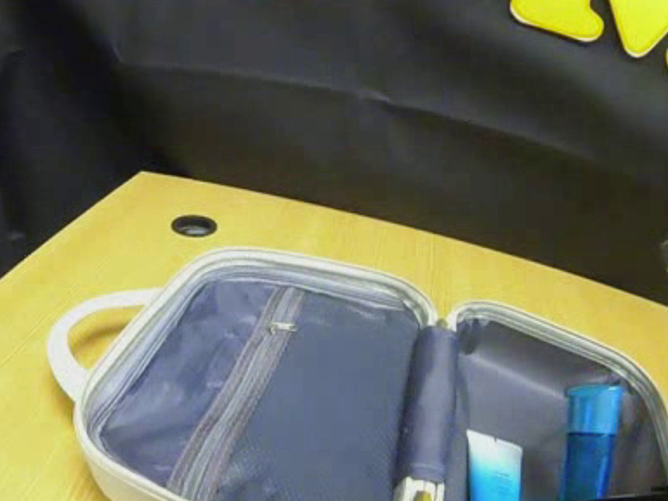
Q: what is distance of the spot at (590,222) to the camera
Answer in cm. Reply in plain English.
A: 68.1 centimetres or so.
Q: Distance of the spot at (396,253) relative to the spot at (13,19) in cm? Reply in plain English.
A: I get 62.4 centimetres.
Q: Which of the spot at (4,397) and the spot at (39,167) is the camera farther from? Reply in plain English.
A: The spot at (39,167), it's more distant.
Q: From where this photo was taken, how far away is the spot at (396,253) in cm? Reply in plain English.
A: The spot at (396,253) sits about 65.3 centimetres away.
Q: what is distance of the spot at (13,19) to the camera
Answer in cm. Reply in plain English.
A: That's 60.6 centimetres.
